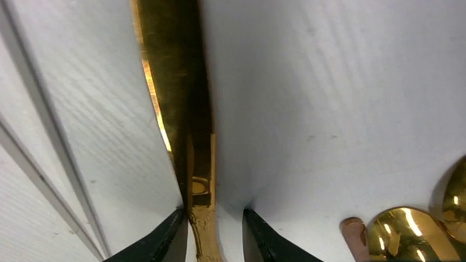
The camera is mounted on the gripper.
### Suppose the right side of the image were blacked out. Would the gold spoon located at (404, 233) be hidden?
yes

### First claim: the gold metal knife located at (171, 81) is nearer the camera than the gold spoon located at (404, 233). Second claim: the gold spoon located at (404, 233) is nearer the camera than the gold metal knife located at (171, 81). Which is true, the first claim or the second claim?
the first claim

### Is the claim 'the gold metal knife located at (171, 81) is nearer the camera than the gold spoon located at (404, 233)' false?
no

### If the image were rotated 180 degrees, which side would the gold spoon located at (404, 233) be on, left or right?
left

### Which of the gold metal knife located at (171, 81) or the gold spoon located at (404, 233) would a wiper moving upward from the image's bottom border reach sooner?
the gold spoon

